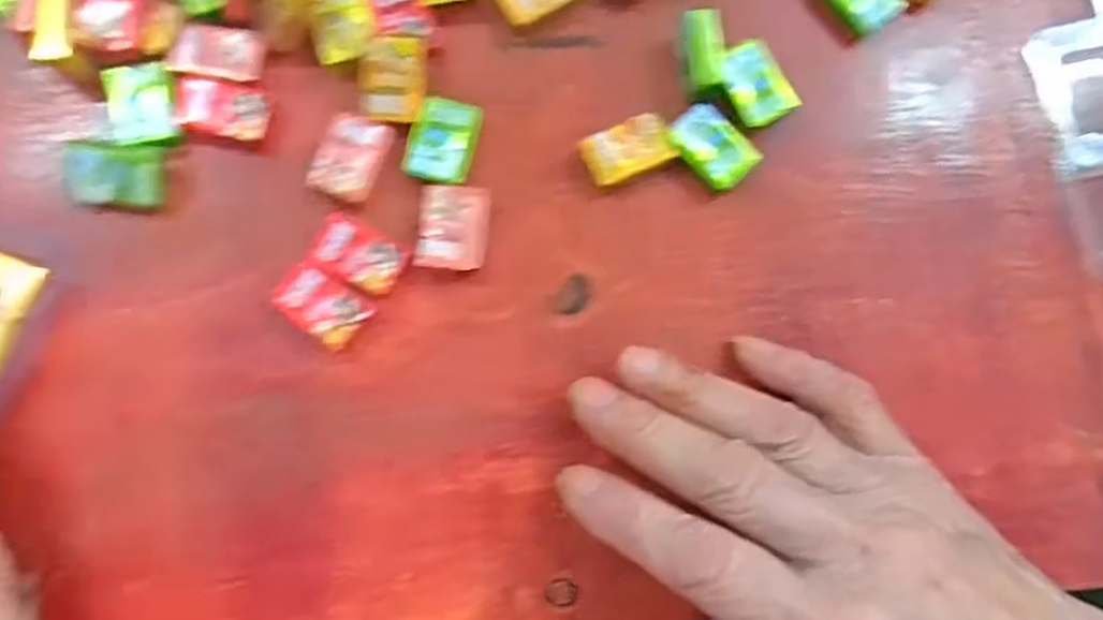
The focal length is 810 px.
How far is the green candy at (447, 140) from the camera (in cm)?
24.6
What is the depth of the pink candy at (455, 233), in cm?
24.5
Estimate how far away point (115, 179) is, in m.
0.234
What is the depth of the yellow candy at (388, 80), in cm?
24.3
